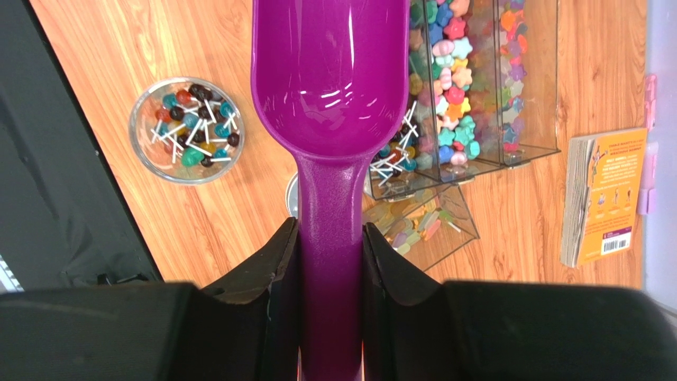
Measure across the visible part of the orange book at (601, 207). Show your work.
Real span: about 19.8 cm
Opposite edges: (597, 259), (608, 132)
Span in the image = sqrt((608 - 597)^2 + (259 - 132)^2) = 127 px
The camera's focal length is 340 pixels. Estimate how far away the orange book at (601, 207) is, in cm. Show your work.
Depth = focal length * real span / span in the image = 340 * 19.8 / 127 = 53.0 cm
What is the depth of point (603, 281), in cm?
57.2
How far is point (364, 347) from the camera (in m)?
0.113
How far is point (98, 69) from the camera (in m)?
0.318
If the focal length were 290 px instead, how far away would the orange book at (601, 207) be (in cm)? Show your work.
Depth = focal length * real span / span in the image = 290 * 19.8 / 127 = 45.2 cm
